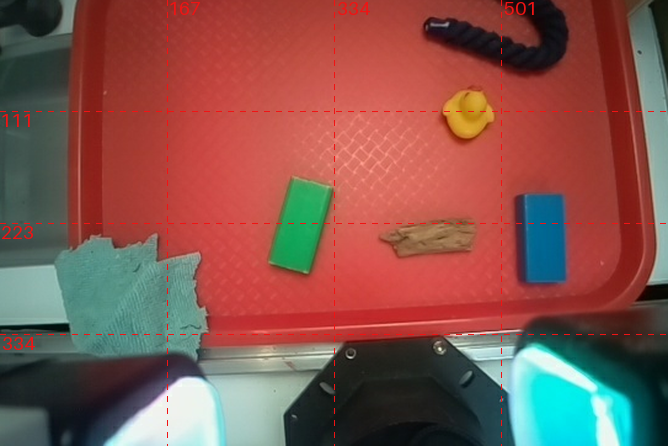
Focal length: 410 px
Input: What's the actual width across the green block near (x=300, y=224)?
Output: 2.8 centimetres.
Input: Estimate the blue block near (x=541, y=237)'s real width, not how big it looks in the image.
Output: 3.2 centimetres.
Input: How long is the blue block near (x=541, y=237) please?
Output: 6.0 centimetres.
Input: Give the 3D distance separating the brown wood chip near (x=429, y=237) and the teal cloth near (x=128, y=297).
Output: 20.5 centimetres.
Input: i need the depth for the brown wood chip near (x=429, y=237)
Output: 26.5 centimetres.
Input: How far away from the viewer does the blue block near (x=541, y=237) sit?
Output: 27.0 centimetres.
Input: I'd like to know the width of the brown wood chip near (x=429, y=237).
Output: 2.1 centimetres.
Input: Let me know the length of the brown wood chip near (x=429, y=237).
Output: 6.0 centimetres.
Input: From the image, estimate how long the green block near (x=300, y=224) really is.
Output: 6.0 centimetres.
